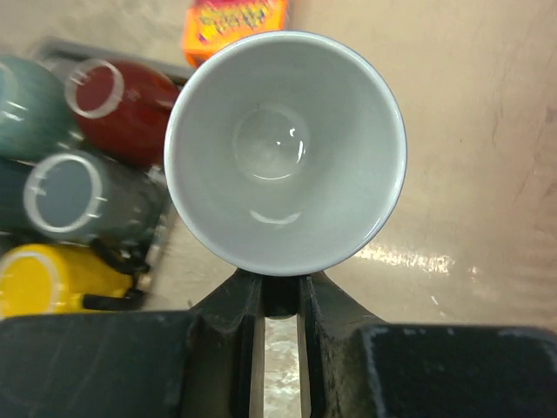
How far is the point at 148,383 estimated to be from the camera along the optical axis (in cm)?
3.1

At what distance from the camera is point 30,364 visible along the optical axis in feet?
0.103

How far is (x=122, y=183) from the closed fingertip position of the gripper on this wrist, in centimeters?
23.3

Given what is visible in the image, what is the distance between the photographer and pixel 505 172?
332 mm

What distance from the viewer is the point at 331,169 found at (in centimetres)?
12.3

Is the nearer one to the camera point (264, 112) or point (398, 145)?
point (398, 145)

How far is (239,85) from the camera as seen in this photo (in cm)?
10.6

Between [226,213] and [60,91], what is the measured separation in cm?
36.3

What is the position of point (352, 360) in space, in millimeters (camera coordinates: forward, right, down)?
(42, 8, 18)

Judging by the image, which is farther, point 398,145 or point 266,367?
point 266,367

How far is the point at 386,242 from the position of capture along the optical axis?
1.115ft

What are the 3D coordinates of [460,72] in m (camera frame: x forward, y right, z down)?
(0.353, 0.183, -0.147)

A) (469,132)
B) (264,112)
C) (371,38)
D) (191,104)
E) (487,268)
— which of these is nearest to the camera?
(191,104)

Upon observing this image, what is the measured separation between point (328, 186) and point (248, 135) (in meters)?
0.035

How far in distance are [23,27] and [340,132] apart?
1.760ft

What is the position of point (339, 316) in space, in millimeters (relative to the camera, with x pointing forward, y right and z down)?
(76, 12, 23)

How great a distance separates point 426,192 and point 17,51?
535 mm

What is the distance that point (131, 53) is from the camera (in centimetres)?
41.5

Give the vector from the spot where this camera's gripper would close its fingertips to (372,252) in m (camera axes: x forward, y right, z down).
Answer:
(0.191, 0.088, 0.021)

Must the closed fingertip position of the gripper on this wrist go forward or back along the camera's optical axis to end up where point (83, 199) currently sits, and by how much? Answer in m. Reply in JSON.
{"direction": "forward", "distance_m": 0.146}

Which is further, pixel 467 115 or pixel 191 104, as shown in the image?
pixel 467 115

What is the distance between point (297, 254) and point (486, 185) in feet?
0.995

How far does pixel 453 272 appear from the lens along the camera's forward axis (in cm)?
32.7

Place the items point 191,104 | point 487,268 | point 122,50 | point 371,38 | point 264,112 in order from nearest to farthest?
point 191,104, point 264,112, point 487,268, point 371,38, point 122,50

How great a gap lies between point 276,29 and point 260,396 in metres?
0.343

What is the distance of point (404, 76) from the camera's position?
36.1 cm

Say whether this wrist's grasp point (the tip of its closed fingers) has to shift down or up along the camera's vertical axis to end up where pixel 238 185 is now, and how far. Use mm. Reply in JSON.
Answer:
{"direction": "up", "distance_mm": 28}
